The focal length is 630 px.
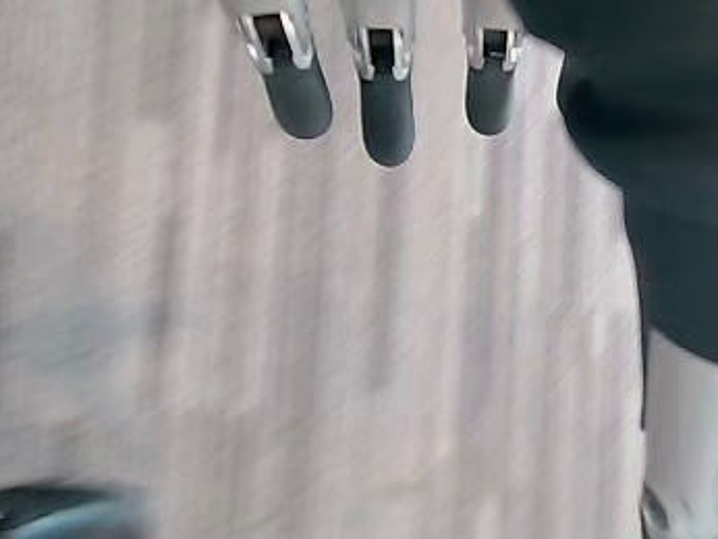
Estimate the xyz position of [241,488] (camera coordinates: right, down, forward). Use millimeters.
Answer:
(-102, 199, 608)

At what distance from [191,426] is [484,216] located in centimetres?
36.2

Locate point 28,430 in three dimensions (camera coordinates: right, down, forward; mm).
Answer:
(-245, 122, 546)

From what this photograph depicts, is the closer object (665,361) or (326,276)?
(665,361)

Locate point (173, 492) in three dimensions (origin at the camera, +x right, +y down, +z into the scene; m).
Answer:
(-0.153, 0.191, 0.586)

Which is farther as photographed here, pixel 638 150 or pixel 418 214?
pixel 418 214

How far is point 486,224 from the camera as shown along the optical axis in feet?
2.31

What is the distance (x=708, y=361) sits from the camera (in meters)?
0.08

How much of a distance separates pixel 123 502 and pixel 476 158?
0.47 meters

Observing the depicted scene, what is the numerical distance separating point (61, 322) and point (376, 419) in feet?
0.95

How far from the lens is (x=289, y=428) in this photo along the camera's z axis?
2.045ft

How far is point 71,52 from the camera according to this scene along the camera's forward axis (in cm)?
54.9

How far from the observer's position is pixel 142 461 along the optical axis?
1.896ft

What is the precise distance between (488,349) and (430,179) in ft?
0.68

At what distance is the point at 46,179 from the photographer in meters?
0.55

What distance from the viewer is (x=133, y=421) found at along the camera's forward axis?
0.57 m

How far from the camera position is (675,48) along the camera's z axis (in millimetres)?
51

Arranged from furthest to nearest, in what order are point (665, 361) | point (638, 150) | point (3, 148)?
point (3, 148) > point (665, 361) > point (638, 150)

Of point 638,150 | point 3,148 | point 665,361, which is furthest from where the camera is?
point 3,148

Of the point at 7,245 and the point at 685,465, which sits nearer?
the point at 685,465

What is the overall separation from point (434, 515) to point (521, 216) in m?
0.35

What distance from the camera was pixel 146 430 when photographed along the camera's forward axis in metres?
0.58

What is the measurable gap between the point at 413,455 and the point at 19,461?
0.34 m
